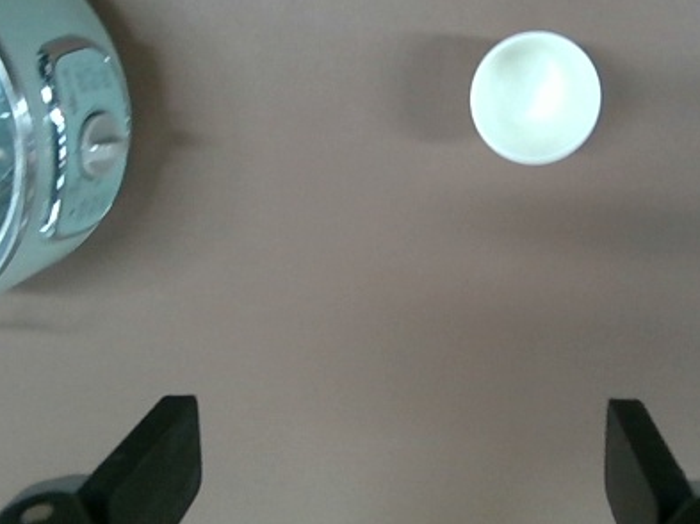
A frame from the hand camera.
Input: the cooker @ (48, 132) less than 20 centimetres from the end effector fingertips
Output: no
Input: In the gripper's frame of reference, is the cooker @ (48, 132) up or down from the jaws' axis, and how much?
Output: up 6.7 centimetres
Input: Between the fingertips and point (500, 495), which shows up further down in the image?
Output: point (500, 495)
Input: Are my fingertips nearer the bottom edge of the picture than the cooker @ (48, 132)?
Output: yes
